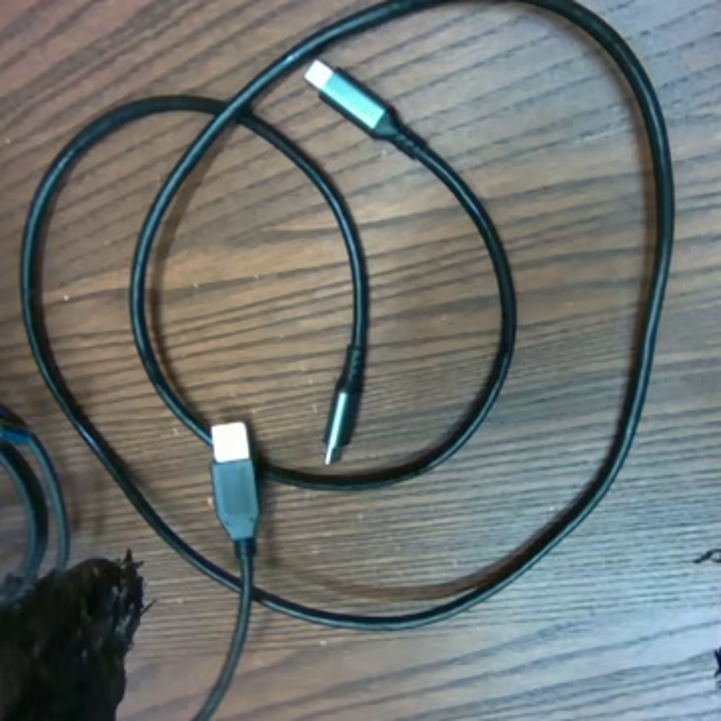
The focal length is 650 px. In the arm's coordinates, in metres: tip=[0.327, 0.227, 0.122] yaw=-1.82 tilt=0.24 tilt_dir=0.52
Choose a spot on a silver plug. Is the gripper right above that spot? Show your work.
Silver plug: at (231, 451)
Where the gripper would land: (505, 368)
Error right in the picture ≈ -0.100 m
Error up in the picture ≈ -0.038 m
Picture right, in the arm's axes = (cos(yaw), sin(yaw)) = (cos(-1.82), sin(-1.82)) = (-0.247, -0.969)
Picture up, in the arm's axes = (-sin(yaw), cos(yaw)) = (0.969, -0.247)
Move = error right × picture right + error up × picture up = -0.100 × (-0.247, -0.969) + (-0.038) × (0.969, -0.247) = (-0.012, 0.106) m
Target = tip + move = (0.327, 0.227) + (-0.012, 0.106) = (0.315, 0.333) m
Length of the move = √((-0.012)² + 0.106²) = 0.107 m
Lined up (within 0.02 m)? 0.107 ≥ 0.02, so no
